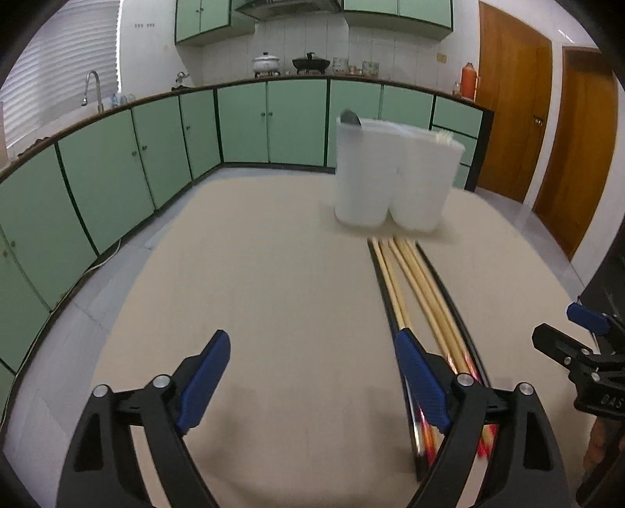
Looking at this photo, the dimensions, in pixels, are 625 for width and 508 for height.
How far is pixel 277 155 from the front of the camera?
5.770ft

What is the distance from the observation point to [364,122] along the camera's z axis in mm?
250

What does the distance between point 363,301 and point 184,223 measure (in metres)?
0.253

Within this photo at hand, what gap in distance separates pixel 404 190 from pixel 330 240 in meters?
0.109

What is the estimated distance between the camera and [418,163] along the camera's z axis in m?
0.229

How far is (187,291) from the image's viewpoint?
20.4cm

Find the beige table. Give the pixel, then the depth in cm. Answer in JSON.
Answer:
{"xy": [274, 313], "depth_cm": 19.0}

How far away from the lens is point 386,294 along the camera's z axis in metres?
0.207

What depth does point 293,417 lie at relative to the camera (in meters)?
0.128

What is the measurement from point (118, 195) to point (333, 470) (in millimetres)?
1457

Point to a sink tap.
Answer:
(98, 91)

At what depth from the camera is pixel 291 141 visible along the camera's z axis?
5.431 ft

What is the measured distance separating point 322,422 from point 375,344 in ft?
0.232

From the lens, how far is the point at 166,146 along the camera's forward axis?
1.193 metres

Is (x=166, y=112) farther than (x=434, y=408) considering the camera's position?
Yes

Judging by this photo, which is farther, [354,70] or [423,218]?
[354,70]

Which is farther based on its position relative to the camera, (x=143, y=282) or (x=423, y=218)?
(x=423, y=218)

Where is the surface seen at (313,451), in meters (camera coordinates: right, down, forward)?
(0.000, 0.111, 0.112)

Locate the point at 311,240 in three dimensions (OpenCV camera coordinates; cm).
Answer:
(-0.1, -2.8, 26.3)

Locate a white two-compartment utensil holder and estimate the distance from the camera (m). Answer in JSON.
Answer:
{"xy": [395, 176], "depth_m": 0.244}
